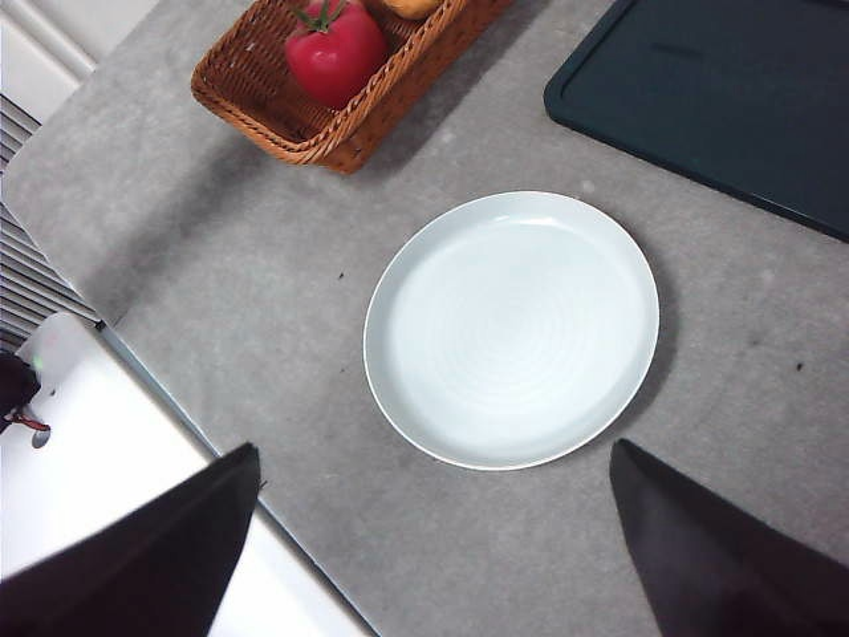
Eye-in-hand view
In end-effector coordinates, the vertical delta from the gripper's pointing axis to the tomato @ column 334, row 52 is 9.4 centimeters up.
With respect to the fingers, the grey plate @ column 511, row 333 is located on the right.
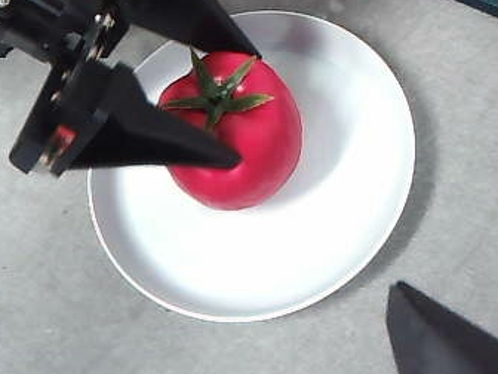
With respect to the fingers, the tomato is located on the right.
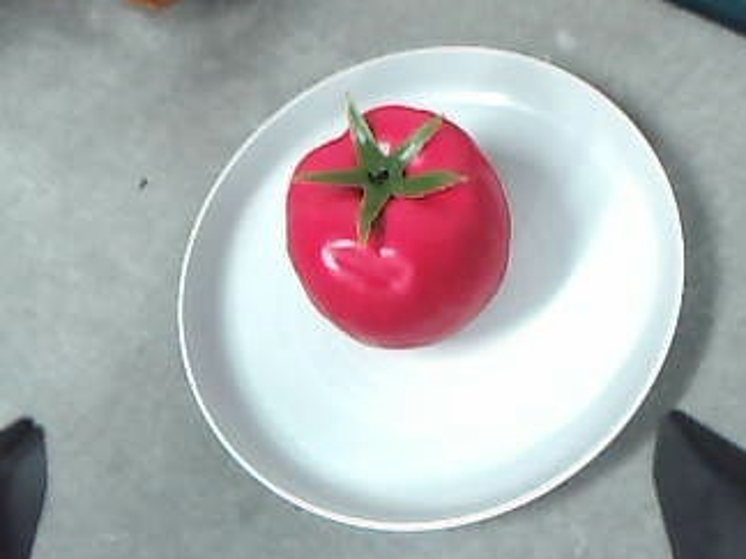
With respect to the fingers, the tomato is located on the right.
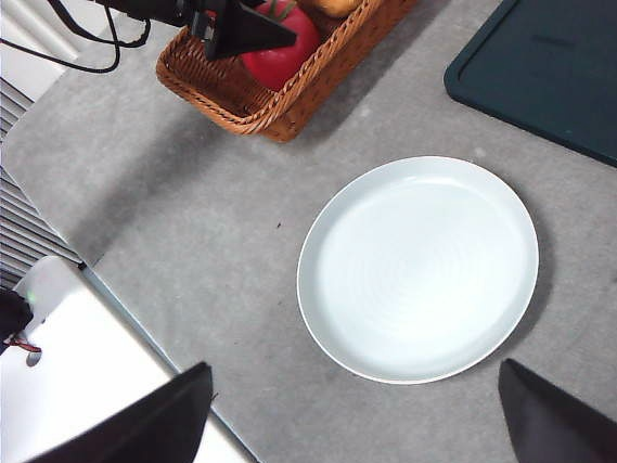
With respect to the fingers, the white plate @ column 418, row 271 is located on the right.
